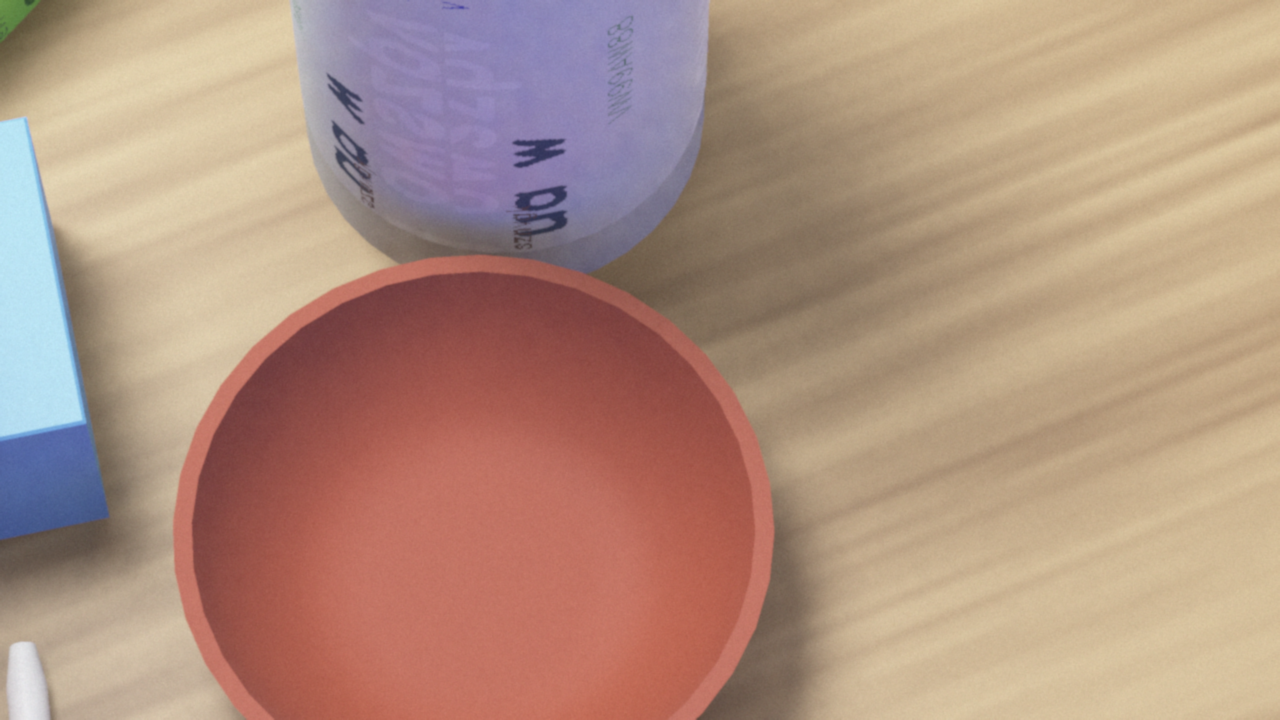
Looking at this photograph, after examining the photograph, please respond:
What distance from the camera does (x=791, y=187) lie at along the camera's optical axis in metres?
0.829

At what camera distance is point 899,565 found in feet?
2.630

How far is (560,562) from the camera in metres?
0.797

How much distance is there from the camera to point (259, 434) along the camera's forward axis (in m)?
0.789

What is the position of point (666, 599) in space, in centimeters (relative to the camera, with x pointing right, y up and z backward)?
(0.4, -3.9, -79.0)

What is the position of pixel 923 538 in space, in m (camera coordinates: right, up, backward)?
(0.047, -0.029, -0.803)

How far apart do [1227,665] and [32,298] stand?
20.3 cm

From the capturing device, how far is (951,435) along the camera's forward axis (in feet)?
2.661

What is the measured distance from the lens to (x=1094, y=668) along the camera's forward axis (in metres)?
0.794

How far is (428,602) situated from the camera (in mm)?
794

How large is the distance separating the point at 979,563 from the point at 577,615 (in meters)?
0.067

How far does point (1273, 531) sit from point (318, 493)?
0.158m

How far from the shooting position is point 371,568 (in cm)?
79.6

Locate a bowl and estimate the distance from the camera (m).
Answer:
(473, 506), 0.801 m

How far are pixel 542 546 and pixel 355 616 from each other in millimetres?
33

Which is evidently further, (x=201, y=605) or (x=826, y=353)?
(x=826, y=353)
